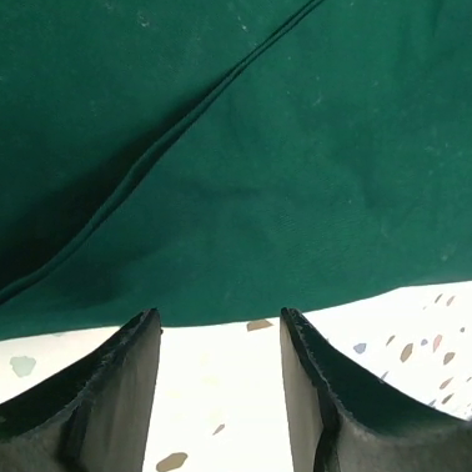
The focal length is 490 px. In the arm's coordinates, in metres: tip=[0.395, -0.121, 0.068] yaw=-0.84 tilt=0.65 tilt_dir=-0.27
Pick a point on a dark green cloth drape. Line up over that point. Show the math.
Dark green cloth drape: pixel (103, 125)
Where the gripper would land: (159, 249)
Gap right in the image ≈ -0.013 m
Gap up in the image ≈ 0.047 m
Image right, in the arm's axes = (cos(yaw), sin(yaw)) = (cos(-0.84), sin(-0.84)) = (0.667, -0.745)
Image up, in the arm's axes = (-sin(yaw), cos(yaw)) = (0.745, 0.667)
Move = gap right × image right + gap up × image up = -0.013 × (0.667, -0.745) + 0.047 × (0.745, 0.667) = (0.026, 0.041) m
New position = tip + move = (0.395, -0.121) + (0.026, 0.041) = (0.421, -0.080) m
Distance to move = √(0.026² + 0.041²) = 0.049 m
Already lined up (within 0.02 m)? 0.049 ≥ 0.02, so no
